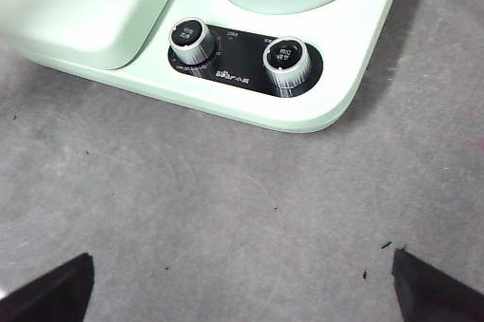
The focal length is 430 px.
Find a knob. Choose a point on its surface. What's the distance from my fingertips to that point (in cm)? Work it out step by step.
Where the fingertips would meet: pixel (244, 265), depth ≈ 12.3 cm
Knob: pixel (192, 40), depth ≈ 34.0 cm
Ahead = object depth - fingertip depth = 34.0 - 12.3 = 21.7 cm
Right of the fingertips ≈ -4.0 cm
Down from the fingertips ≈ -12.7 cm
Straight-line distance = √(ahead² + right² + down²) = √(21.7² + (-4.0)² + (-12.7)²) = 25.5 cm
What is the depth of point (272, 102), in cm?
32.2
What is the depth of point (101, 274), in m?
0.363
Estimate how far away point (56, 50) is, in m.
0.379
